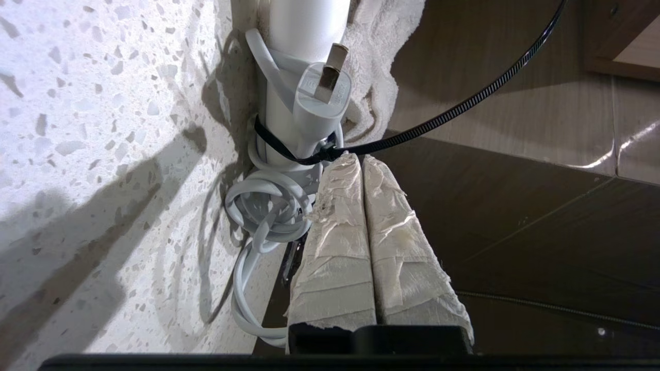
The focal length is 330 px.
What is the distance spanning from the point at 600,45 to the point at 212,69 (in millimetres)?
436

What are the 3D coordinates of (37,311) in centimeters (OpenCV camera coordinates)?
(-7.9, 3.4, 8.8)

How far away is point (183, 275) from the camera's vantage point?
15.6cm

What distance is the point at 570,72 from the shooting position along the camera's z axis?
15.56 inches

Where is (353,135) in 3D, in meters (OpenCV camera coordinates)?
(0.014, -0.033, 0.216)

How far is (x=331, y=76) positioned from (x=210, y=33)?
55mm

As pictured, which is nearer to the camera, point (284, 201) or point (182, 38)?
point (182, 38)

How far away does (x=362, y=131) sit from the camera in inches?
8.66

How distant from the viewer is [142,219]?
12.0 cm

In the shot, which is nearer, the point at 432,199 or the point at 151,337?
the point at 151,337

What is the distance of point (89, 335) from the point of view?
10.8cm

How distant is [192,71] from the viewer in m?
0.13

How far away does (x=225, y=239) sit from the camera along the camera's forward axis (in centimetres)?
19.2

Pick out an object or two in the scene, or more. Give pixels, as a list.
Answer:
- towel (377, 57)

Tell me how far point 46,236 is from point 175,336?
97 mm

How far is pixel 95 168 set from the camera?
0.10 m

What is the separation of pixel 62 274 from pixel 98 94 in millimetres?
52

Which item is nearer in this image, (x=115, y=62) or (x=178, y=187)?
(x=115, y=62)
